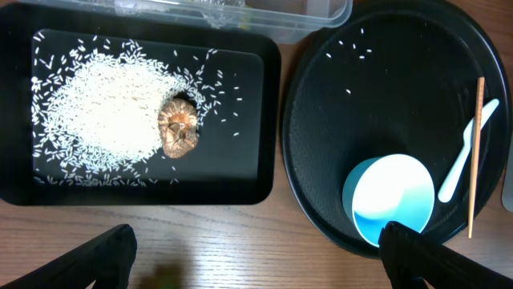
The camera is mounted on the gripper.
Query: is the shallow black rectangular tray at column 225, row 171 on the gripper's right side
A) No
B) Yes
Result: A
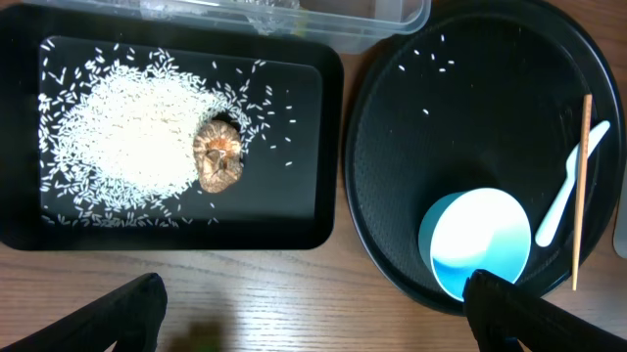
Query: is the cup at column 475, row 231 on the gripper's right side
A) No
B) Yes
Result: B
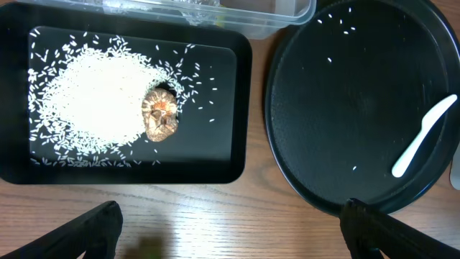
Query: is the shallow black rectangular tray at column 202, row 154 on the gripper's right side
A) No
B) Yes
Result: A
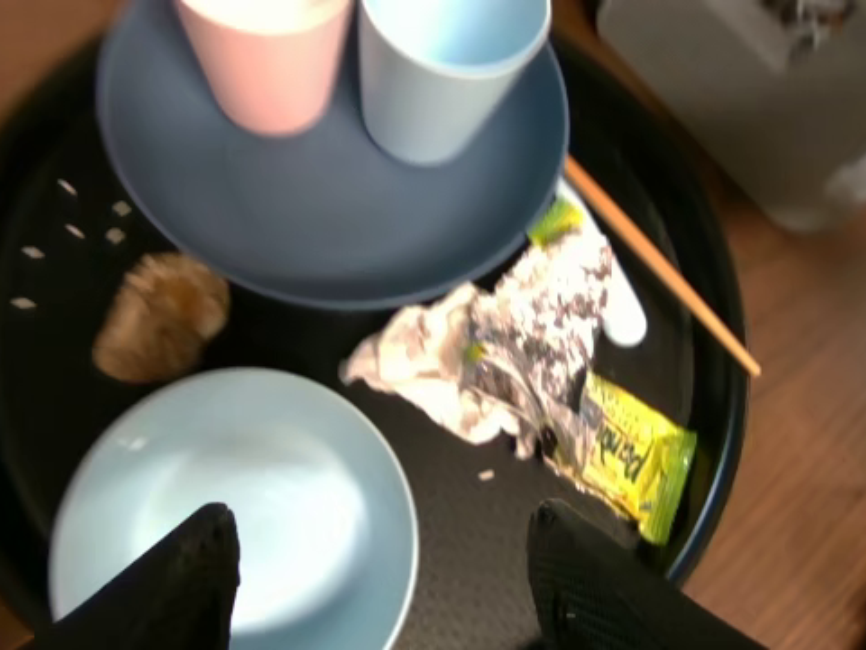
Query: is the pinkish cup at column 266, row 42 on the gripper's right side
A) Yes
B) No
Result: B
